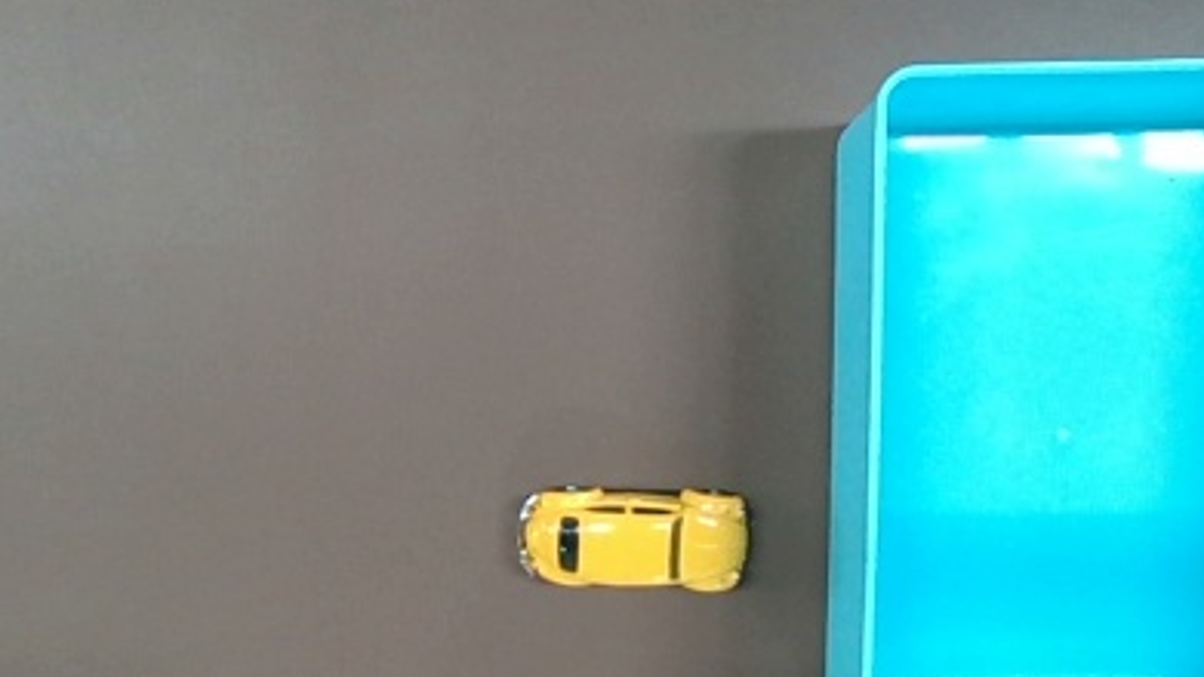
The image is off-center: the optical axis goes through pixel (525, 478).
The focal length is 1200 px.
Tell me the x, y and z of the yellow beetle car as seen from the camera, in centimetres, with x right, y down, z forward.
(2.7, 2.7, 55.1)
